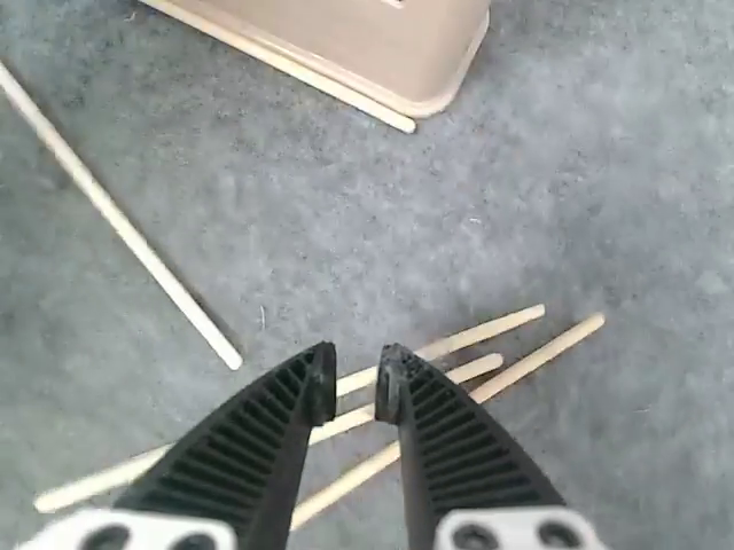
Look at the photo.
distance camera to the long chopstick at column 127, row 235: 0.20 meters
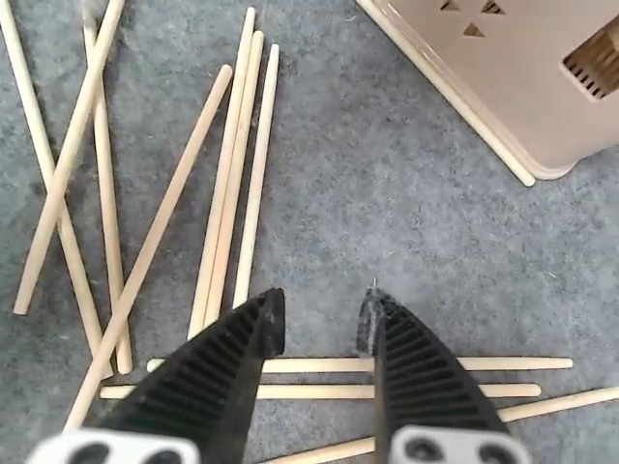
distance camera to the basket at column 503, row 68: 0.20 meters
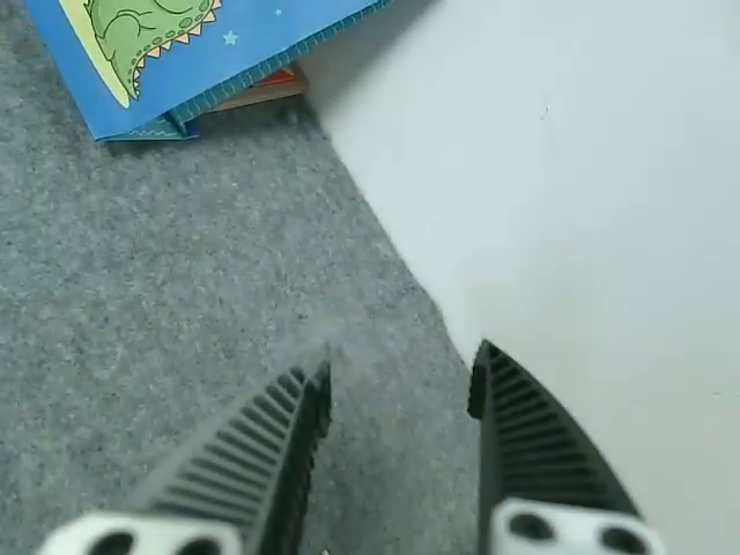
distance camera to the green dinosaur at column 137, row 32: 0.34 meters
